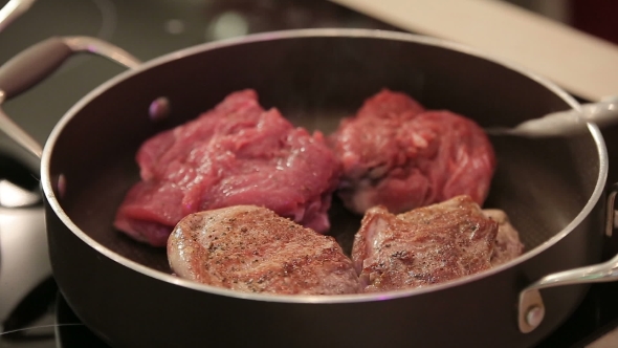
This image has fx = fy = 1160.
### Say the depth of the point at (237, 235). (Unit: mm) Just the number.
535

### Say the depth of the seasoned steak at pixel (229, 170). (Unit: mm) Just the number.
608

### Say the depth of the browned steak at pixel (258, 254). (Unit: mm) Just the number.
525

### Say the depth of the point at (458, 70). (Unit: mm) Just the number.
673

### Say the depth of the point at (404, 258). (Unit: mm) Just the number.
526

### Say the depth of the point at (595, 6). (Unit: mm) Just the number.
884

